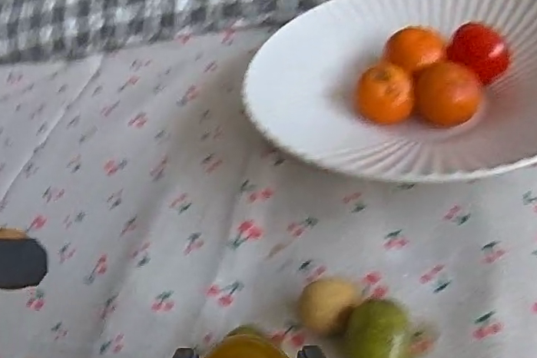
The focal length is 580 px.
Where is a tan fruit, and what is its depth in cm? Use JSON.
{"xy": [325, 304], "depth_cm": 24.1}
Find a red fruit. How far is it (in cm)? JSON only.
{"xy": [478, 51], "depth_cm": 30.8}
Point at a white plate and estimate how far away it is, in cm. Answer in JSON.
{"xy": [310, 121], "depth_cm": 31.9}
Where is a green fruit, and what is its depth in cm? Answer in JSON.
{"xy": [376, 337], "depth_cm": 21.9}
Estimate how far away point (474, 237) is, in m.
0.26
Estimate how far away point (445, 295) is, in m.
0.25
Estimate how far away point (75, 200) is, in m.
0.38
